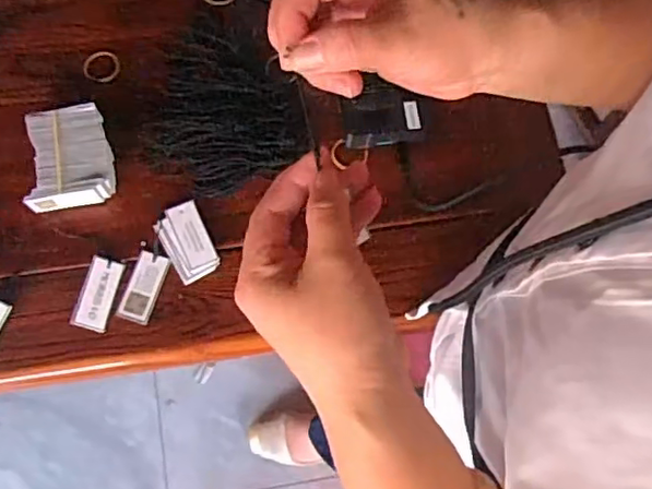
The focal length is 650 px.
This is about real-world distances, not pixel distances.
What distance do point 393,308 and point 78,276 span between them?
0.265 metres

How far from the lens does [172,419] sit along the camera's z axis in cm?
124.4

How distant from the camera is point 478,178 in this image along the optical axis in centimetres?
57.1

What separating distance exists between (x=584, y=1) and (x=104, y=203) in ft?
1.305

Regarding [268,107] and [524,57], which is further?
[268,107]

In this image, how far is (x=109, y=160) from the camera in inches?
21.27

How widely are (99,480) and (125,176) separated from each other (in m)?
0.896

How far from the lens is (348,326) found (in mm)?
275

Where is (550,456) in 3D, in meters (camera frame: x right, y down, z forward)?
(0.069, 0.065, 0.204)

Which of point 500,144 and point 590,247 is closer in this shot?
point 590,247

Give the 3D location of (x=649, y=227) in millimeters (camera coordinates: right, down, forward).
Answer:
(101, -5, 211)

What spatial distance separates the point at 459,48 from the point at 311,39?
6.8 cm

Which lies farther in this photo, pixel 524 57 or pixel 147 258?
pixel 147 258

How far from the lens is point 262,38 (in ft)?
1.961

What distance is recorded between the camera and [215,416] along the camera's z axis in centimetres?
124.6

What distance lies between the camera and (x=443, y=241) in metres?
0.563

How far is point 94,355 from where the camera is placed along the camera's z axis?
1.708 feet

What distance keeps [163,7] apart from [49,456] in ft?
3.289

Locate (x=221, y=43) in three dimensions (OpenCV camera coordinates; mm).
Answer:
(-97, -187, 603)

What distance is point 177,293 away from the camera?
0.537 m

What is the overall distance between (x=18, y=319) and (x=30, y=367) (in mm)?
41

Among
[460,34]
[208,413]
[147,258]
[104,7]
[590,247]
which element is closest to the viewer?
[590,247]

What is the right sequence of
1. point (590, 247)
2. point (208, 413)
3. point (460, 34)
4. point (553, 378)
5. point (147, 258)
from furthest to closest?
point (208, 413) > point (147, 258) > point (460, 34) > point (590, 247) > point (553, 378)
